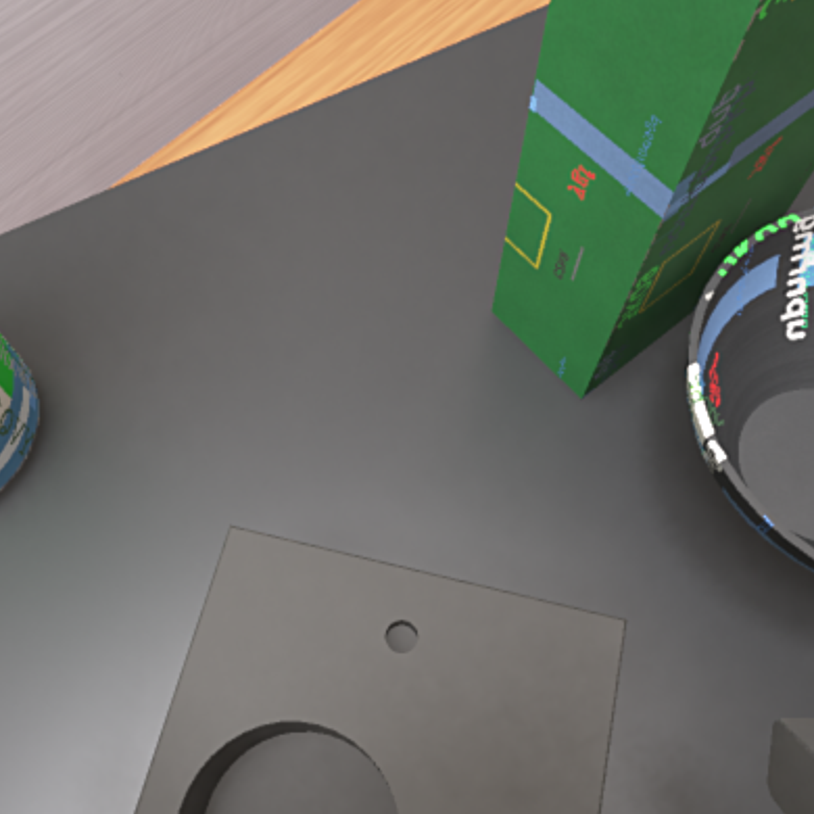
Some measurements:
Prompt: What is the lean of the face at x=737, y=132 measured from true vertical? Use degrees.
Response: about 0 deg

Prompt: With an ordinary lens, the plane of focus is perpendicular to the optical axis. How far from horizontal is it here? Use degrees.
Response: about 26 deg

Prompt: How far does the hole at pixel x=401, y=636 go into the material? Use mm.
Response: about 4 millimeters

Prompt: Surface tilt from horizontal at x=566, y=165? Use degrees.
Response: about 90 deg

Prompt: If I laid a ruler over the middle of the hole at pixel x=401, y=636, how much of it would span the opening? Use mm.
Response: about 6 millimeters

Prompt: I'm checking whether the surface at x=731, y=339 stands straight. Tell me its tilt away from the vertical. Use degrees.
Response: about 31 deg

